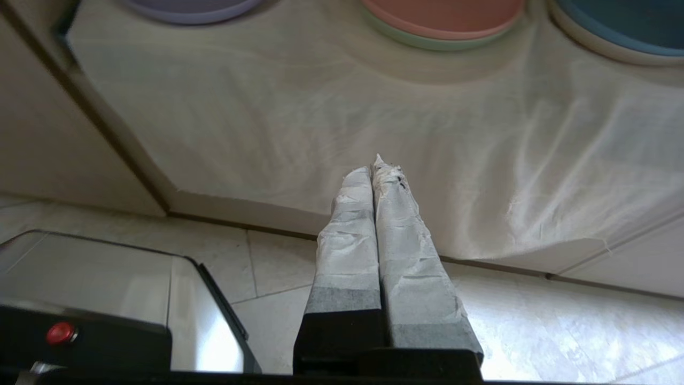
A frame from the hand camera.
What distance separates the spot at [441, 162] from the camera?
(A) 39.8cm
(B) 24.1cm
A
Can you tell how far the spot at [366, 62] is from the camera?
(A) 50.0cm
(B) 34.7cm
B
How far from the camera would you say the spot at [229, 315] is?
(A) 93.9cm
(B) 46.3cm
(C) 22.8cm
B
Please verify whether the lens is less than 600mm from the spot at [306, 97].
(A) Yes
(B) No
A
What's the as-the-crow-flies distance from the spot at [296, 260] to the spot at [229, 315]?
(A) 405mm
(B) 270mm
B
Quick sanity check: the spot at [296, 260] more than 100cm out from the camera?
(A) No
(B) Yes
A
